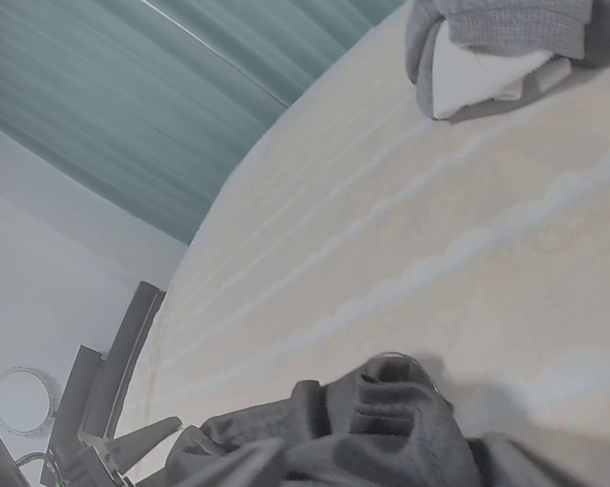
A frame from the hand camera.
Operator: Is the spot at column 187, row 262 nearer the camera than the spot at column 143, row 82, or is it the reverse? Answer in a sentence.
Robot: In the depth comparison of the spot at column 187, row 262 and the spot at column 143, row 82, the closer one is the spot at column 187, row 262.
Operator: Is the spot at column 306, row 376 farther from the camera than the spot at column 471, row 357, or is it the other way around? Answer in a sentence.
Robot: Of the spot at column 306, row 376 and the spot at column 471, row 357, the more remote from the camera is the spot at column 306, row 376.
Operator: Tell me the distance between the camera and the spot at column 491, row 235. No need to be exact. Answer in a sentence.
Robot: As far as I can tell, the spot at column 491, row 235 is 129 mm from the camera.
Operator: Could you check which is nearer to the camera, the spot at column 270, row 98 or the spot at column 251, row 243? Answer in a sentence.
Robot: Comparing the spot at column 270, row 98 with the spot at column 251, row 243, the nearer to the camera is the spot at column 251, row 243.
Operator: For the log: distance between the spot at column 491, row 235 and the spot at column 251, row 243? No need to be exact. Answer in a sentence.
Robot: The spot at column 491, row 235 and the spot at column 251, row 243 sit about 390 mm from each other.
